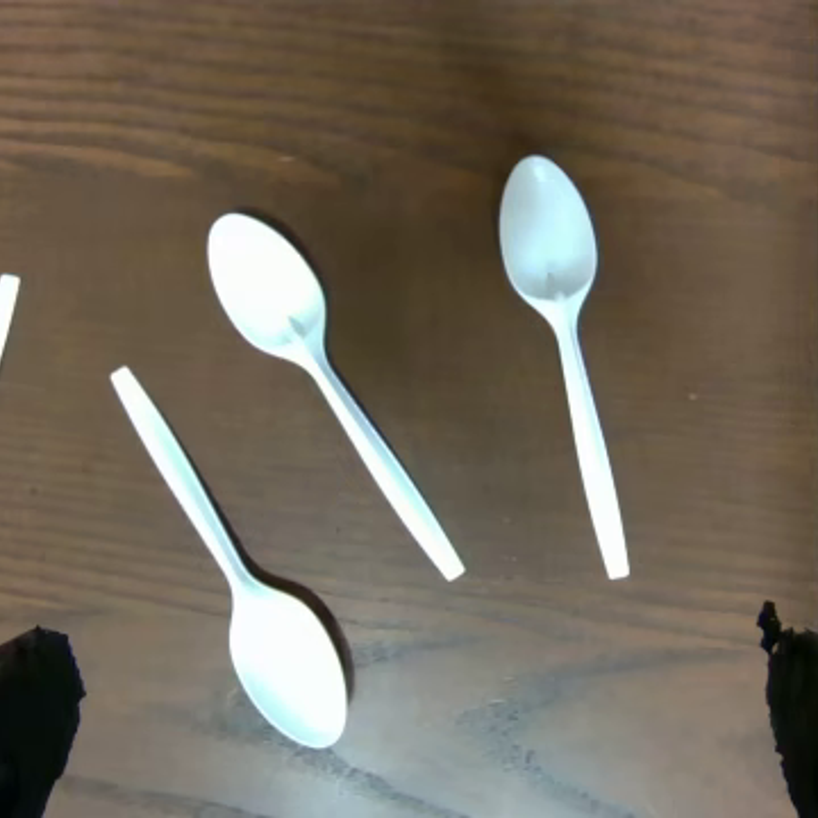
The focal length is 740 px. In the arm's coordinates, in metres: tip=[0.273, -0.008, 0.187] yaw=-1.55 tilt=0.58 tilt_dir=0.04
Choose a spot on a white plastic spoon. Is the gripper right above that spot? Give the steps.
White plastic spoon: at (548, 237)
Going straight down, the gripper lands at: (416, 556)
Error right in the image ≈ 0.052 m
Error up in the image ≈ 0.127 m
Image right, in the arm's axes = (cos(yaw), sin(yaw)) = (cos(-1.55), sin(-1.55)) = (0.021, -1.000)
Image up, in the arm's axes = (-sin(yaw), cos(yaw)) = (1.000, 0.021)
Move = error right × image right + error up × image up = 0.052 × (0.021, -1.000) + 0.127 × (1.000, 0.021) = (0.128, -0.049) m
New position = tip + move = (0.273, -0.008) + (0.128, -0.049) = (0.401, -0.057) m
Distance to move = √(0.128² + (-0.049)²) = 0.137 m
Lined up (within 0.02 m)? 0.137 ≥ 0.02, so no
